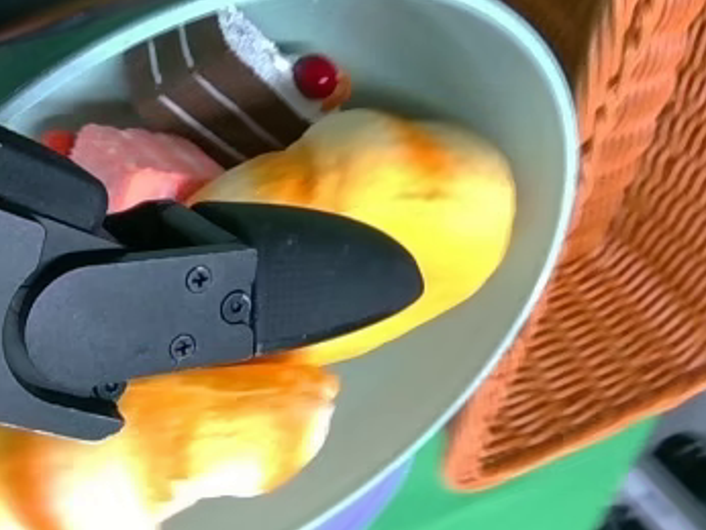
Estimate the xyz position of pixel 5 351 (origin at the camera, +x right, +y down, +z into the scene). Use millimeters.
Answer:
(-48, 12, 106)

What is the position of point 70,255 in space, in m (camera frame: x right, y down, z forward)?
(-0.039, -0.001, 0.109)

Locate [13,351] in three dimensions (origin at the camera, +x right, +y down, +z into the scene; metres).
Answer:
(-0.047, 0.012, 0.108)

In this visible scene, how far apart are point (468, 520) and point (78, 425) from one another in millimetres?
552

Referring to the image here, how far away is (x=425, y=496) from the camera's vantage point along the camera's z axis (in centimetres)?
56.4

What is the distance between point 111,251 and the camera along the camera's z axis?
11.2cm

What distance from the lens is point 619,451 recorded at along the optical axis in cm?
70.7

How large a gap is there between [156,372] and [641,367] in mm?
347

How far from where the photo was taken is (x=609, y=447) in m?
0.69

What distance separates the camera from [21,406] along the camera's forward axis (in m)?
0.11

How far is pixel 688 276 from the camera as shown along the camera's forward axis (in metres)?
0.43

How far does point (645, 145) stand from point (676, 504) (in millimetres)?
1167

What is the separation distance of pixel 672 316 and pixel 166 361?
1.190 feet

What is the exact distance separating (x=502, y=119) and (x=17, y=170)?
0.15m

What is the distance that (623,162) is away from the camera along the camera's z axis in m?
0.40

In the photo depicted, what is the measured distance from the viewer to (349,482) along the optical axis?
0.29 metres

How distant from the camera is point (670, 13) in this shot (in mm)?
349
